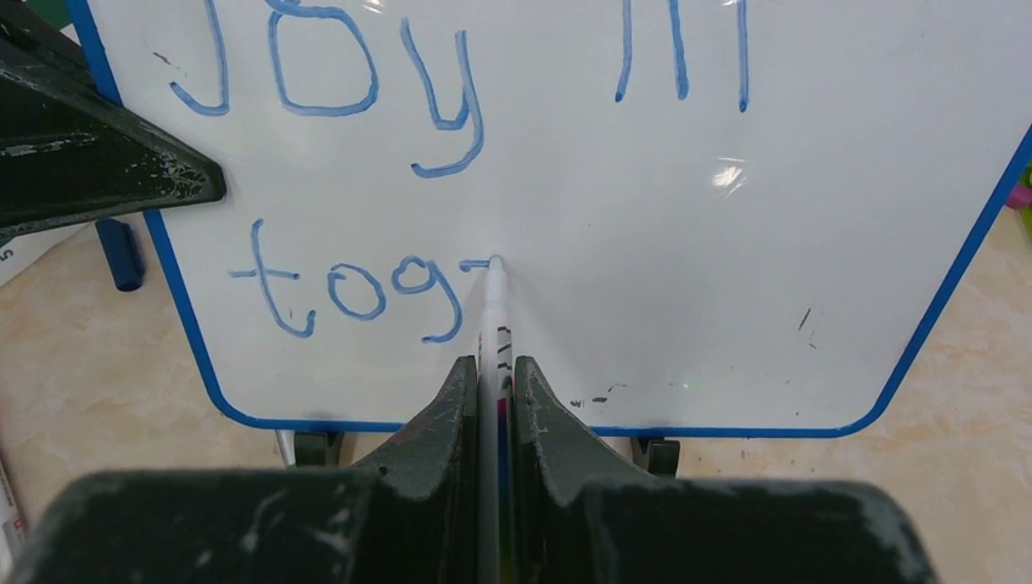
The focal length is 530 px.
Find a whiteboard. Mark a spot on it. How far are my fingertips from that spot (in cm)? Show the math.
Where the fingertips would meet: pixel (502, 368), depth ≈ 14.9 cm
Whiteboard: pixel (722, 164), depth ≈ 17.3 cm
Ahead = object depth − fingertip depth = 17.3 − 14.9 = 2.4 cm
Right of the fingertips ≈ 7.2 cm
Down from the fingertips ≈ -6.4 cm
Total distance = √(ahead² + right² + down²) = √(2.4² + 7.2² + (-6.4)²) = 9.9 cm
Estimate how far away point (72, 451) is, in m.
0.24
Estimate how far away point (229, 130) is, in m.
0.17
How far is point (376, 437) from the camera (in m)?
0.26
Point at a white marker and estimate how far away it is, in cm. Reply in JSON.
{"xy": [495, 335], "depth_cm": 15.3}
